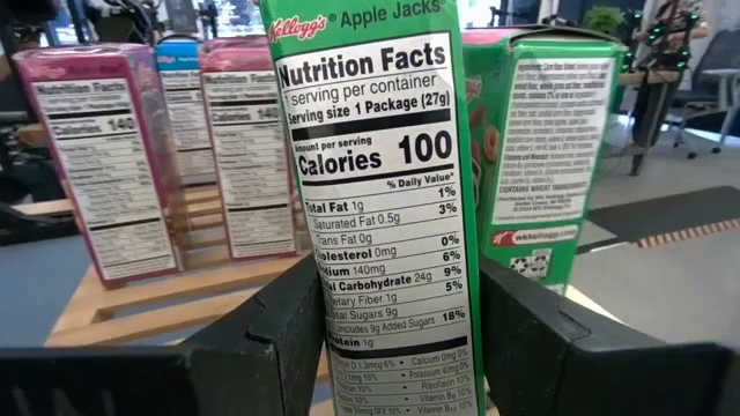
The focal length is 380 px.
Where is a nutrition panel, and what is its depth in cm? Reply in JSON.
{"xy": [369, 173], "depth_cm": 7.6}
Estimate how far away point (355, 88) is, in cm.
7.2
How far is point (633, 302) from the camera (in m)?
1.505
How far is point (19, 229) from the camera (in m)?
0.602
